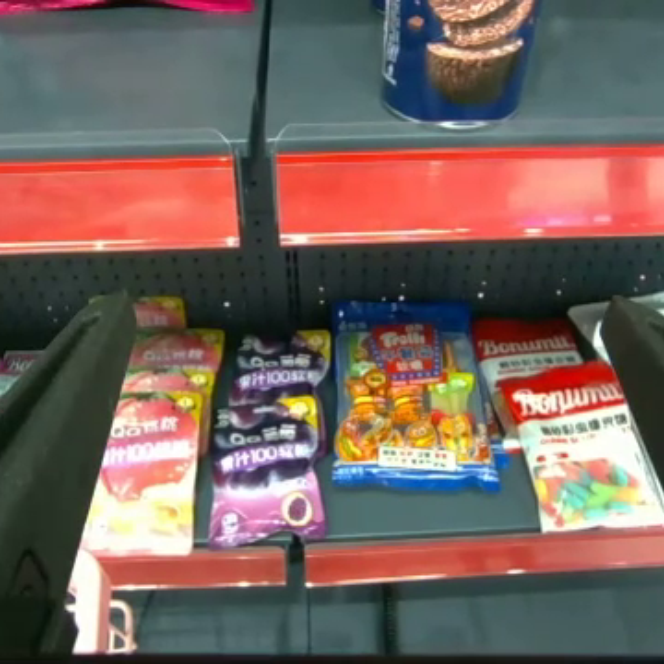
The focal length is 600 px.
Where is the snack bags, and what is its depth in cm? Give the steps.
Position in the image: (412, 397)
Opposite edges: (337, 395), (486, 397)
Apparent span = sqrt((486 - 337)^2 + (397 - 395)^2) = 149 px
True span ≈ 16.0 cm
Distance from the camera = focal length * true span / apparent span = 600 * 16.0 / 149 = 64.4 cm
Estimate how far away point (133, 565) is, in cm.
55.7
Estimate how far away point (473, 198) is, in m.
0.256
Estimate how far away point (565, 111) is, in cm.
25.9
